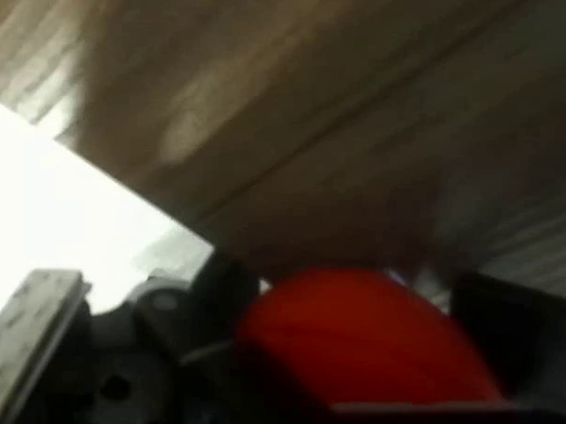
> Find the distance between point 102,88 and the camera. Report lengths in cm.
10.7
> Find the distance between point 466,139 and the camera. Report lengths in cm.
11.3
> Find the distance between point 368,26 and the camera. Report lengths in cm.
9.8
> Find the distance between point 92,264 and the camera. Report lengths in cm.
128.6
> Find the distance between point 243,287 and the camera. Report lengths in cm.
13.5
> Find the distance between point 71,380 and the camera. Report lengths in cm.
10.4
